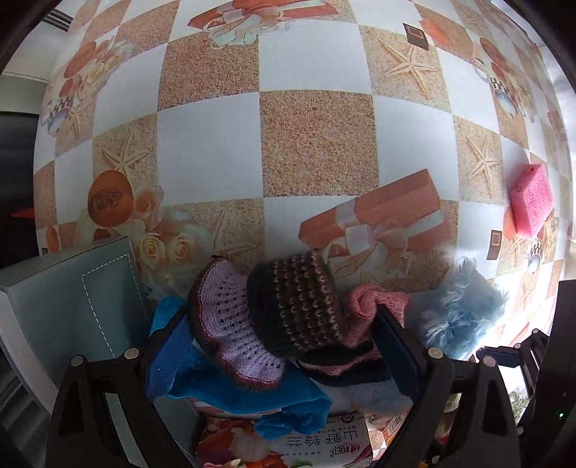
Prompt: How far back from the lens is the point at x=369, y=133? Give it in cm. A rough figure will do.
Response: ~11 cm

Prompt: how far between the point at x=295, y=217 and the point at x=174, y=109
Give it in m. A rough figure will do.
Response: ~0.10 m

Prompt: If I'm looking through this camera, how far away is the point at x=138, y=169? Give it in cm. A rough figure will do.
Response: ~11 cm

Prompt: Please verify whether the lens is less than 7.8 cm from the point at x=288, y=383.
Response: no

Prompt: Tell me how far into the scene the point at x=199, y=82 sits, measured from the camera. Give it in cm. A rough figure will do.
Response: ~10 cm

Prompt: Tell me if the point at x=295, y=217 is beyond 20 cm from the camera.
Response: no

